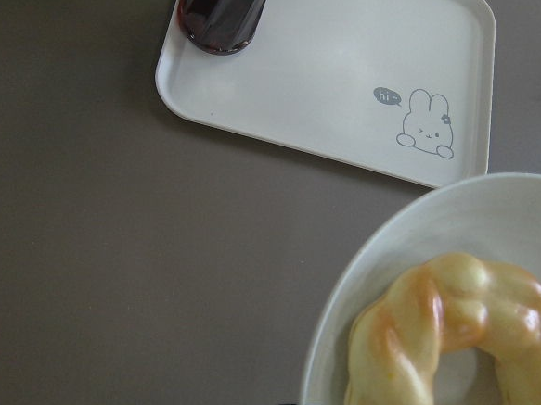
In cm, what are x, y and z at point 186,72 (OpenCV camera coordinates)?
(-6.9, -10.7, 35.7)

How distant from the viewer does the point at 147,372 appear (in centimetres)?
30.4

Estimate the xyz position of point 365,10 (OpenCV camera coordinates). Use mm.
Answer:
(91, -185, 416)

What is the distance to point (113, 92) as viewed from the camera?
13.34 inches

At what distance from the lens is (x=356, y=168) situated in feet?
1.247

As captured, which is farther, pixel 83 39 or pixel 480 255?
pixel 83 39

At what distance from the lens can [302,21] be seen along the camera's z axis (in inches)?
15.57

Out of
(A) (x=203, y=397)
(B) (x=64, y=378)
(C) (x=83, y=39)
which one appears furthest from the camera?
(C) (x=83, y=39)

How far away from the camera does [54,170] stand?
31.6 cm

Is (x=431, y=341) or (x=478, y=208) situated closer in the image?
(x=431, y=341)

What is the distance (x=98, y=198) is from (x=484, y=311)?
26.3cm

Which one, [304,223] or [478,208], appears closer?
[478,208]

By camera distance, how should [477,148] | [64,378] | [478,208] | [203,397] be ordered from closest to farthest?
[478,208] → [64,378] → [203,397] → [477,148]

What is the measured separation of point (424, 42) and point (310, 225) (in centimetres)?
22.5

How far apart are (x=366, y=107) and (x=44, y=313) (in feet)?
1.010

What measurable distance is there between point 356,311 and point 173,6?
30.3 centimetres

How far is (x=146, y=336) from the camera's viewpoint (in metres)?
0.309

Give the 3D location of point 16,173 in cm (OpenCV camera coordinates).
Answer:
(-18.2, -2.1, 30.9)

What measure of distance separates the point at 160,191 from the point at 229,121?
8.2cm

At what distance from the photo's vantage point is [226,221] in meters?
0.341

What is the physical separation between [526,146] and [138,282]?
39.0cm

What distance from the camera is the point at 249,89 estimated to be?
36.8 cm

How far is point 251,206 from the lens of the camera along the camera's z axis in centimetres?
34.8
